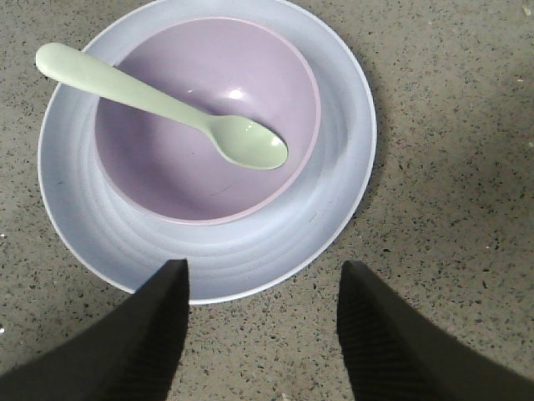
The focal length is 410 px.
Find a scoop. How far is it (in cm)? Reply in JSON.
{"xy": [249, 145], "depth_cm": 27.1}
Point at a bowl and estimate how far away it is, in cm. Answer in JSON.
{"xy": [225, 66], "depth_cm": 28.6}
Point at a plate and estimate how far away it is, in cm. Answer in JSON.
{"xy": [238, 258], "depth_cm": 24.6}
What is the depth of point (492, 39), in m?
0.298
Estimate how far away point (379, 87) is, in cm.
29.4
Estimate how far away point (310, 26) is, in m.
0.286
